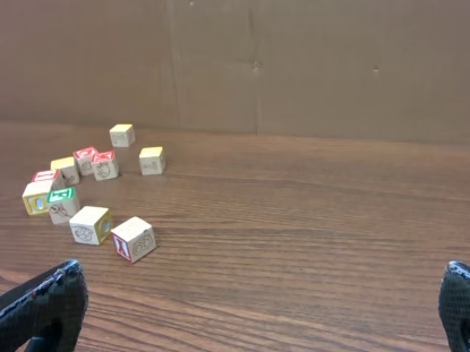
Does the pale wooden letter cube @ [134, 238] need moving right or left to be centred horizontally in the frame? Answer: right
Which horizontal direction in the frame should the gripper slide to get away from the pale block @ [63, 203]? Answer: right
